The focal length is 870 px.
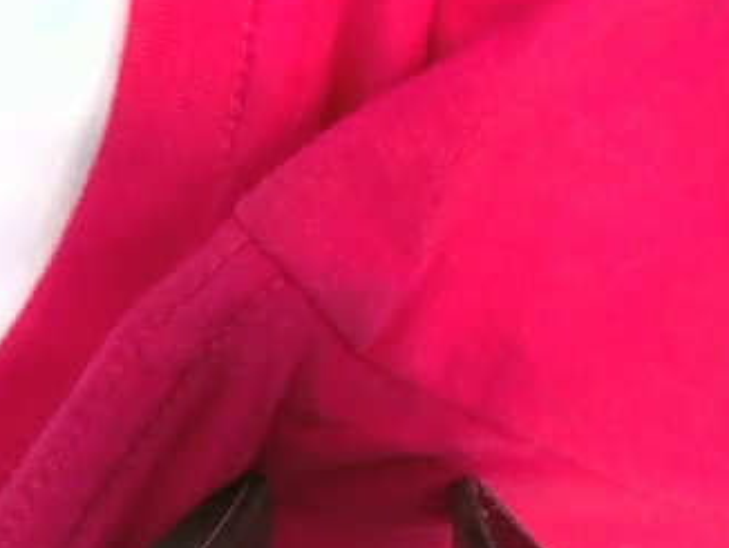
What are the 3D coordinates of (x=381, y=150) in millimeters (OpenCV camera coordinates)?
(2, -17, 122)

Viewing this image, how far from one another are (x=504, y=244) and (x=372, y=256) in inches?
0.97

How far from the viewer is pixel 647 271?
14.5cm

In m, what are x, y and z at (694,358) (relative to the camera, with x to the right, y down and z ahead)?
(0.058, 0.015, 0.150)

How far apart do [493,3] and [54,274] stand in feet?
0.242

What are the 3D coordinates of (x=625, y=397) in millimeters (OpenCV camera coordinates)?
(45, 21, 148)

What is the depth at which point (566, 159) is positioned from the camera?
0.136 meters

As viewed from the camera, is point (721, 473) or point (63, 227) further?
point (721, 473)

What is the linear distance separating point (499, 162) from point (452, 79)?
0.015 m

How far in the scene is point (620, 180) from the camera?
0.457 ft

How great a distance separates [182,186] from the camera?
126 millimetres

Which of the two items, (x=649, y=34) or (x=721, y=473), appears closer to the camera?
(x=649, y=34)

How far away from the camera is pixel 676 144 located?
0.140 m

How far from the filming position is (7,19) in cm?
12.1

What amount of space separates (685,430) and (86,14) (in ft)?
0.384

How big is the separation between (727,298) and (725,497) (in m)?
0.038

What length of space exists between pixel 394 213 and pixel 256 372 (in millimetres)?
30

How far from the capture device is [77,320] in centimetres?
12.7

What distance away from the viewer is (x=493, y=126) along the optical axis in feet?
0.415

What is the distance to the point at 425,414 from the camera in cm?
14.0

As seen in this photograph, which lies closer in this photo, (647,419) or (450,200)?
(450,200)
